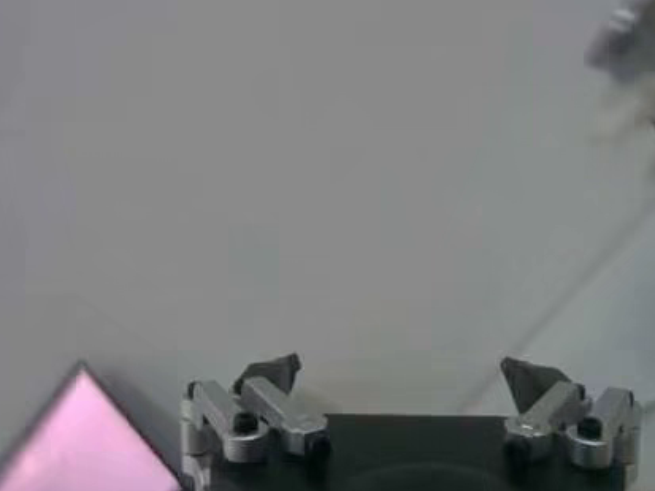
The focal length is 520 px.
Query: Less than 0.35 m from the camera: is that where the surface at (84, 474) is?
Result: no
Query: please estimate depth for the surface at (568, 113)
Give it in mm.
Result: Approximately 609 mm.
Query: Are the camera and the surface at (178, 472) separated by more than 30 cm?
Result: yes
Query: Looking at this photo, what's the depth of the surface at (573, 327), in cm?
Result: Somewhere near 59.1 cm.
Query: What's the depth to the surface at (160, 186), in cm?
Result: Roughly 71.7 cm.
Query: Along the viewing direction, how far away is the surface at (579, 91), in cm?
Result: The camera is 60.2 cm from the surface at (579, 91).
